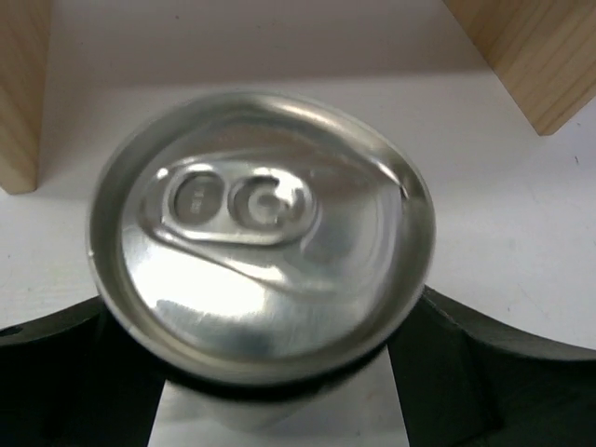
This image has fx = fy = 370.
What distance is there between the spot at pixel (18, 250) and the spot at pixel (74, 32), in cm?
18.2 centimetres.

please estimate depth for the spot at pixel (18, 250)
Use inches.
7.5 inches.

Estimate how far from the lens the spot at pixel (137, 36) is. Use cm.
28.3 centimetres.

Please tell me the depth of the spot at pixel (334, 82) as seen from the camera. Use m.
0.293 metres.

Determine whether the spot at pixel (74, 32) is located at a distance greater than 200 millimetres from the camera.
Yes.

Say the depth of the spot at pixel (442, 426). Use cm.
8.8 centimetres.

